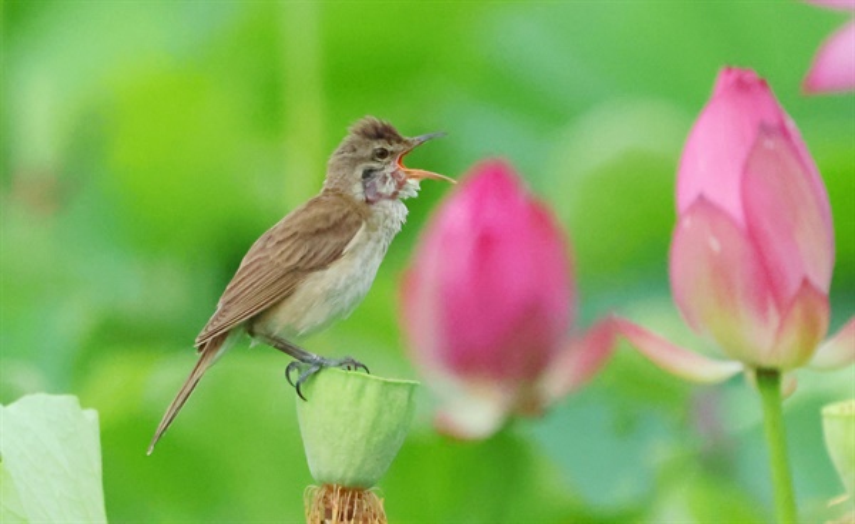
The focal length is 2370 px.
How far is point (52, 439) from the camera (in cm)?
102.2
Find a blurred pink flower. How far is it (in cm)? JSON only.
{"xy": [748, 242], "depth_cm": 90.1}
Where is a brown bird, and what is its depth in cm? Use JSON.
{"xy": [317, 257], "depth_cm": 109.2}
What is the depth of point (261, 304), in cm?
106.0
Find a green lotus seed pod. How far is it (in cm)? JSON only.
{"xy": [354, 425], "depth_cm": 86.9}
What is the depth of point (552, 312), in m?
1.189
